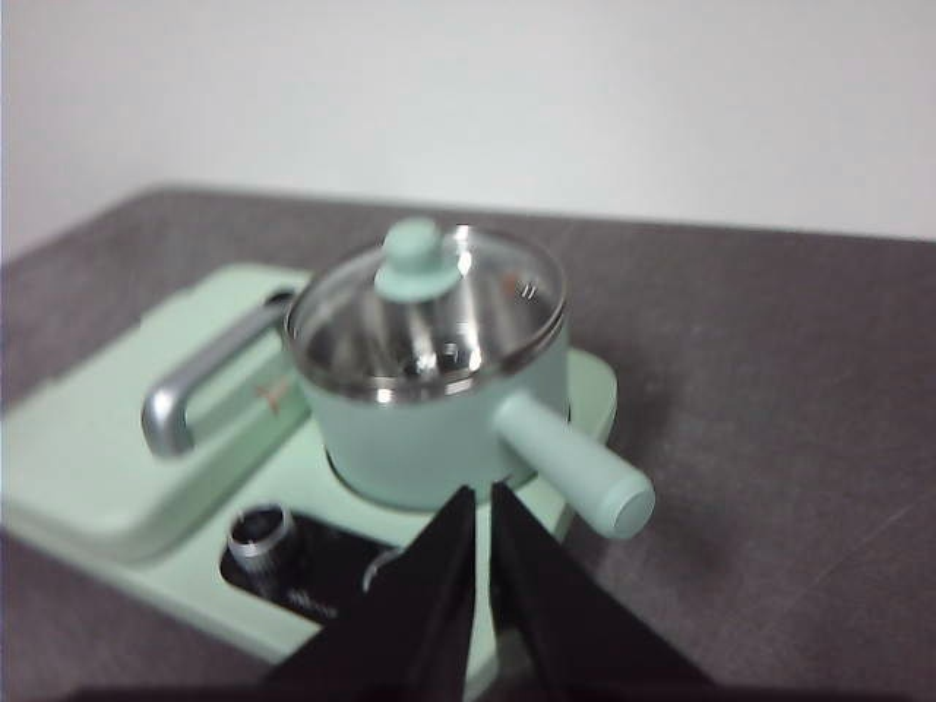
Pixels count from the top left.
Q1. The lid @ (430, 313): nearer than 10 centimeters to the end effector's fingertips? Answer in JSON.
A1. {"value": false}

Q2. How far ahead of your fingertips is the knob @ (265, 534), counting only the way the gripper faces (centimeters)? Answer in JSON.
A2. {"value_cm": 17.5}

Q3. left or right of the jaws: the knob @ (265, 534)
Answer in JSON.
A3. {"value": "left"}

